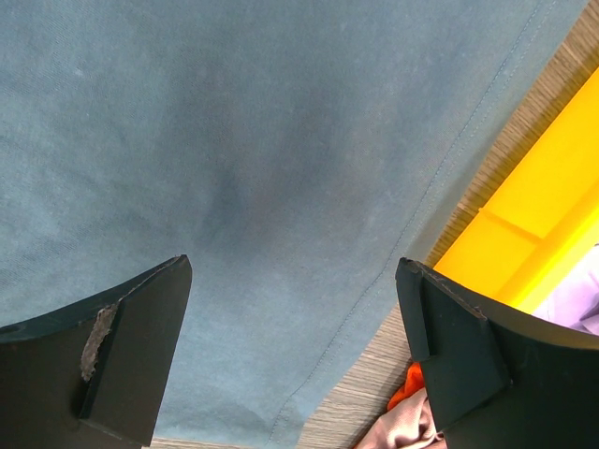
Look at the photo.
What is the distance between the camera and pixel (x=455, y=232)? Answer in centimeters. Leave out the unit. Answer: 20.3
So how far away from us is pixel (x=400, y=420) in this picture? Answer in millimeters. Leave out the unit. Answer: 224
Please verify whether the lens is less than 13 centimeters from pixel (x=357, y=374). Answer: no
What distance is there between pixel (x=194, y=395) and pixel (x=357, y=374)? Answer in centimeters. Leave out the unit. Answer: 9.8
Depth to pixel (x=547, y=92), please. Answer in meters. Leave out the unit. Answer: 0.184
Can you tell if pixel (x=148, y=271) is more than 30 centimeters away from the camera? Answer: no
